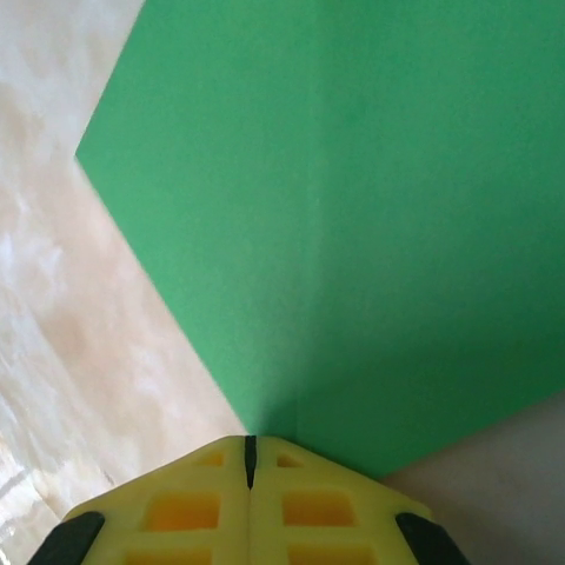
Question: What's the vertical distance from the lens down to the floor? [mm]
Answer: About 67 millimeters.

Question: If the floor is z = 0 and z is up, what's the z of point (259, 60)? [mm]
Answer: About 0 millimeters.

